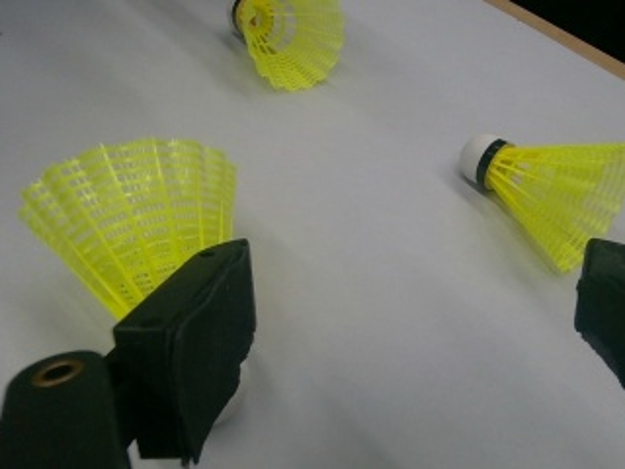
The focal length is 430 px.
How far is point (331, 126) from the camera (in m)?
0.240
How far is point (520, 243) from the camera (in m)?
0.210
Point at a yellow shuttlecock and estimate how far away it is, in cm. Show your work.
Location: (561, 184)
Endpoints: (544, 256), (550, 146)
Span in pixels = √((550 - 544)² + (256 - 146)²) = 110 px
Physical span ≈ 5.1 cm
Distance from the camera = focal length · physical span / span in pixels = 430 · 5.1 / 110 = 19.9 cm
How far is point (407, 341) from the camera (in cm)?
16.2
